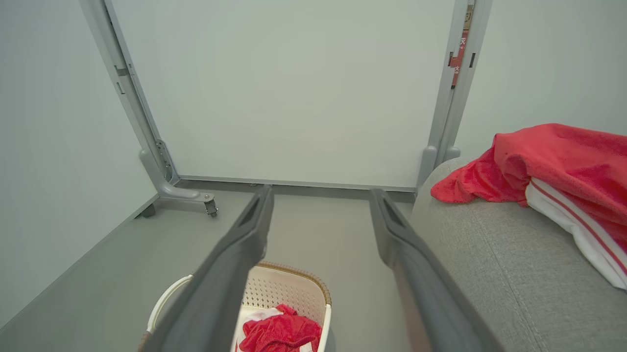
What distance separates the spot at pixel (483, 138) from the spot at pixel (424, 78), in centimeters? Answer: approximately 25.5 centimeters
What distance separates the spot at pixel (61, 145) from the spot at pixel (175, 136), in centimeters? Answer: approximately 35.1 centimeters
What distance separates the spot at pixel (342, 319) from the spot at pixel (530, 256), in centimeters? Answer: approximately 40.6 centimeters
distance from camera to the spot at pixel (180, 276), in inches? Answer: approximately 26.1 inches
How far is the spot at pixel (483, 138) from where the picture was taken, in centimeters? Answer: approximately 69.8 centimeters
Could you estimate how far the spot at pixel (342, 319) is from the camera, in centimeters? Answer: approximately 54.0 centimeters
